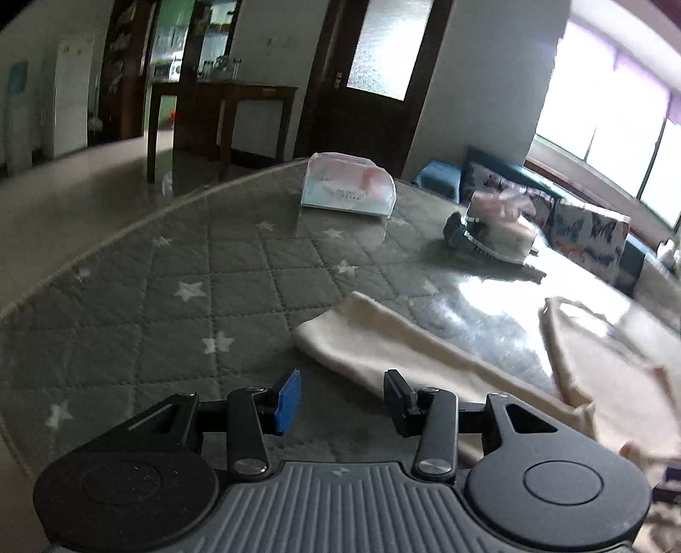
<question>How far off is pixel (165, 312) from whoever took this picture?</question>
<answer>about 20.8 centimetres</answer>
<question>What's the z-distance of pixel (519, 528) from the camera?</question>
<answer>about 3.8 centimetres</answer>
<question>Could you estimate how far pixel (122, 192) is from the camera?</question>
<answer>about 175.3 centimetres</answer>
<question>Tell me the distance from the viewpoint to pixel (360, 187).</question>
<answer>about 39.3 centimetres</answer>
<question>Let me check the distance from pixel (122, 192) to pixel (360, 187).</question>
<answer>about 217.1 centimetres</answer>
